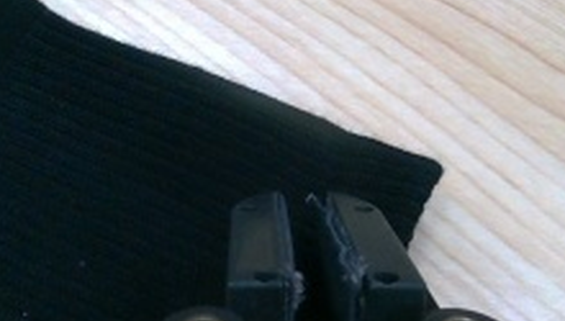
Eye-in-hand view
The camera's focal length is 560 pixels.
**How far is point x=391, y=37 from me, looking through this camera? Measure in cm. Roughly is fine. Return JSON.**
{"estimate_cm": 16}

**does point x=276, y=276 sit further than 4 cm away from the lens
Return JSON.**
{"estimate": true}

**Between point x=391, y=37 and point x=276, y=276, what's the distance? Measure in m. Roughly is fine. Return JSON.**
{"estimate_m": 0.10}

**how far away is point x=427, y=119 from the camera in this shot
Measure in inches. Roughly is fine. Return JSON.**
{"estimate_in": 6}

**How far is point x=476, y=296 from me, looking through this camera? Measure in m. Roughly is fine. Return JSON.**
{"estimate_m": 0.12}

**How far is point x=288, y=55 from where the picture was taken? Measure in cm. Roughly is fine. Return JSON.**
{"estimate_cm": 15}

